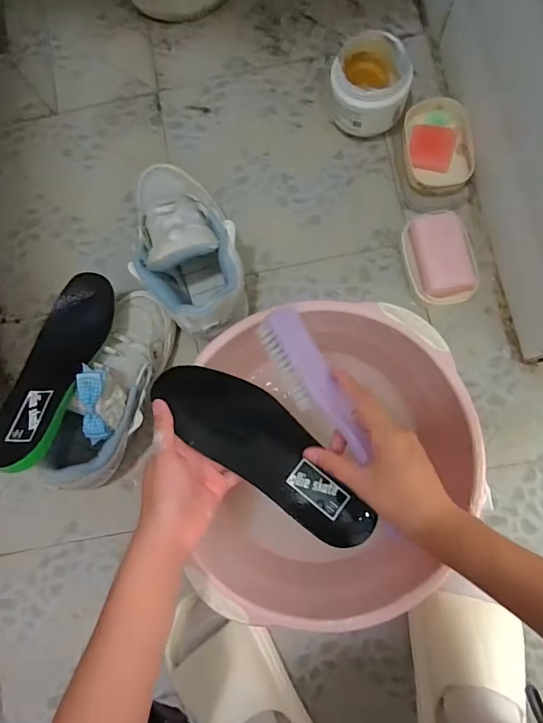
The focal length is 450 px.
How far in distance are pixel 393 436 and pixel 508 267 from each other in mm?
318

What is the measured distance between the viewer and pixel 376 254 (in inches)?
23.53

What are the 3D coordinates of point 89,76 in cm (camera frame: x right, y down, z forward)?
(-26.5, -41.6, 65.1)

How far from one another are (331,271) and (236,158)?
0.703 ft

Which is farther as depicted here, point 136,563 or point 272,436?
point 272,436

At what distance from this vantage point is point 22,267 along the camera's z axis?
63.0cm

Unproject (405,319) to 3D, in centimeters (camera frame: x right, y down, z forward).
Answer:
(13.2, -4.2, 44.2)

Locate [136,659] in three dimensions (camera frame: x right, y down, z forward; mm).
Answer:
(-95, 210, 312)

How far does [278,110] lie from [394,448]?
0.525m

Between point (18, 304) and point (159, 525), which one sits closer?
point (159, 525)

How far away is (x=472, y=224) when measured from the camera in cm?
60.1

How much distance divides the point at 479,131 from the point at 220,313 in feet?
1.298

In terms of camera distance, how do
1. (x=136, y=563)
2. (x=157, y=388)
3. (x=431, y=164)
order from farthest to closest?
(x=431, y=164) → (x=157, y=388) → (x=136, y=563)

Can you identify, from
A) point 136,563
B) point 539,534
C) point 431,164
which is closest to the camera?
point 136,563

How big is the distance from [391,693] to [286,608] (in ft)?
0.519

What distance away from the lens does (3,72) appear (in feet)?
2.261

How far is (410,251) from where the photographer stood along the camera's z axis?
57.6 cm

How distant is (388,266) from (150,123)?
394 mm

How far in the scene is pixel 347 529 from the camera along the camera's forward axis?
0.406 m

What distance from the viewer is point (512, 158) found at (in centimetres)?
49.8

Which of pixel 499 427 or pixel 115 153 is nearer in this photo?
pixel 499 427

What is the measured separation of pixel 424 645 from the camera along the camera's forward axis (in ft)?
1.569

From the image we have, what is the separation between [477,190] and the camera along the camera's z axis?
0.587 m
